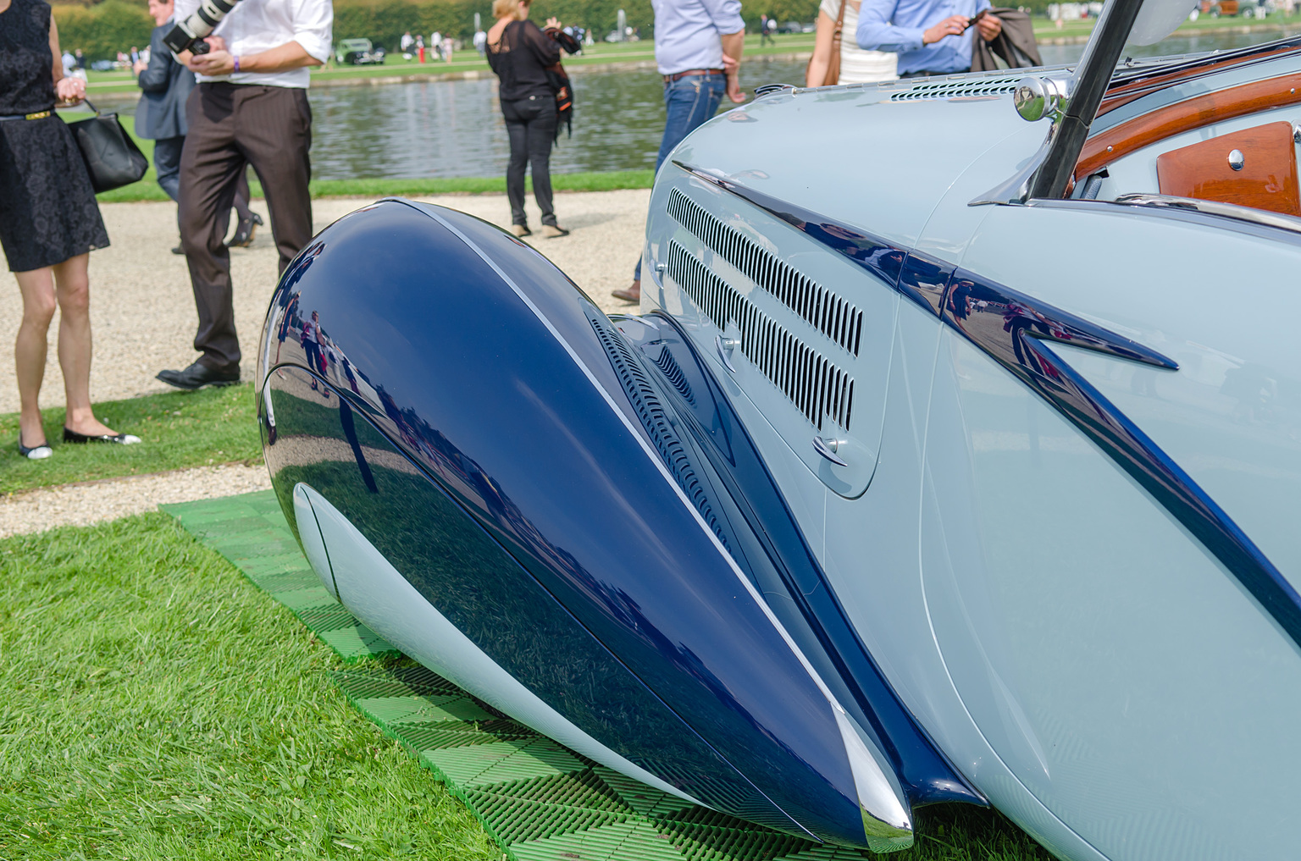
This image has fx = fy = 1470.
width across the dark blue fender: 0.56 metres
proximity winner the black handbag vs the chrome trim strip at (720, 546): the chrome trim strip
